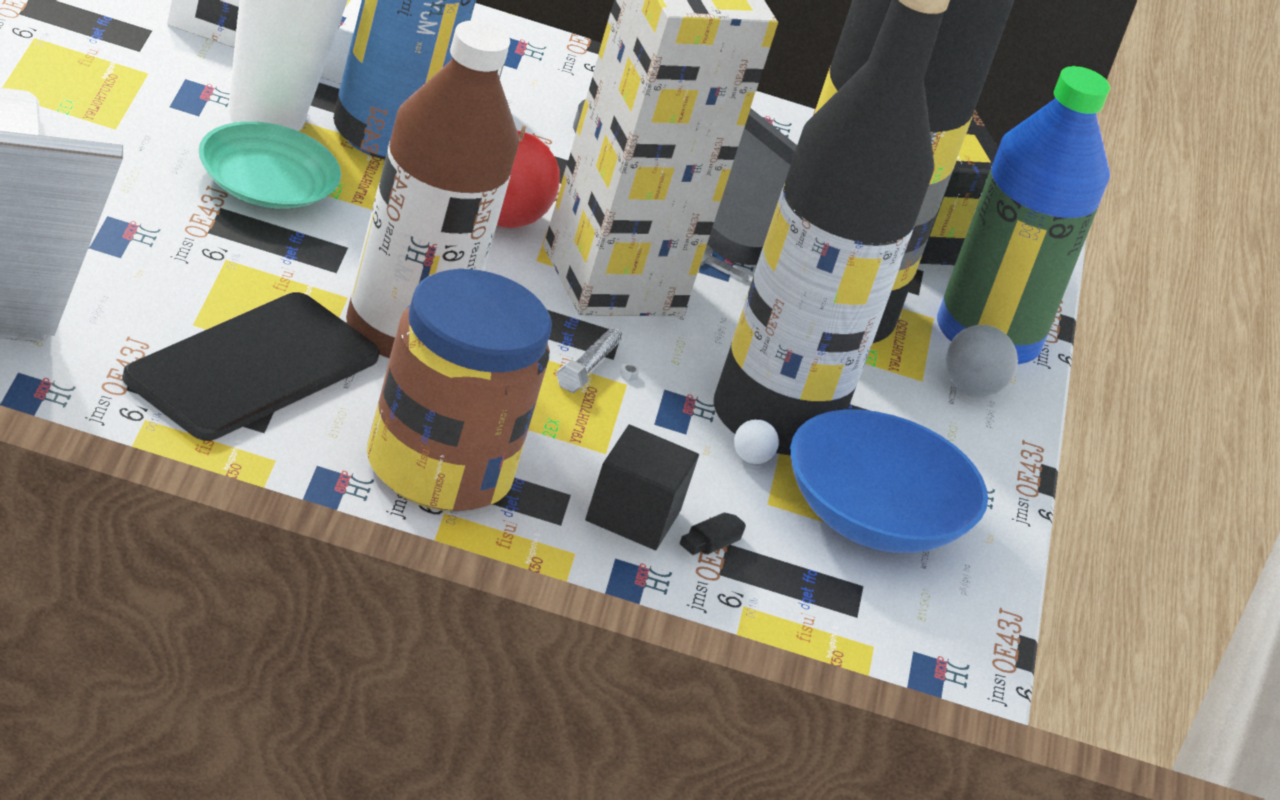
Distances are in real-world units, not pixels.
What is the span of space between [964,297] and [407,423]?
0.427 meters

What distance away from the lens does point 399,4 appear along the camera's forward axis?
2127 millimetres

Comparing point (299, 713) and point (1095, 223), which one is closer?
point (299, 713)

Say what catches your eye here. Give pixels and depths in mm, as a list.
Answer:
- plug (713, 534): 1955 mm
- bottle (437, 183): 1961 mm

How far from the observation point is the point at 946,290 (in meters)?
2.199

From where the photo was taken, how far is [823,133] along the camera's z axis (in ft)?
6.414

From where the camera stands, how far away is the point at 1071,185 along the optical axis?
6.934 feet

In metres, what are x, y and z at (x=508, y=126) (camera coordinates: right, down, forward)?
(-0.072, -0.150, 1.969)

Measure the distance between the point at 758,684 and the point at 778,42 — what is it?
137.3 cm

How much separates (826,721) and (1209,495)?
2.044 m

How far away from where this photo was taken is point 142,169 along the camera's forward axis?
2119 millimetres

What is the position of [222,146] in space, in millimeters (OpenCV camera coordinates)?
(-249, -151, 2143)

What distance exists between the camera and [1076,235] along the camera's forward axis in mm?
2140

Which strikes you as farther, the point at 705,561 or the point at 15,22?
the point at 15,22

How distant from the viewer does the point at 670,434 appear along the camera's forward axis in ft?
6.694

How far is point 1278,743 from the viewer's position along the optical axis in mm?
2303
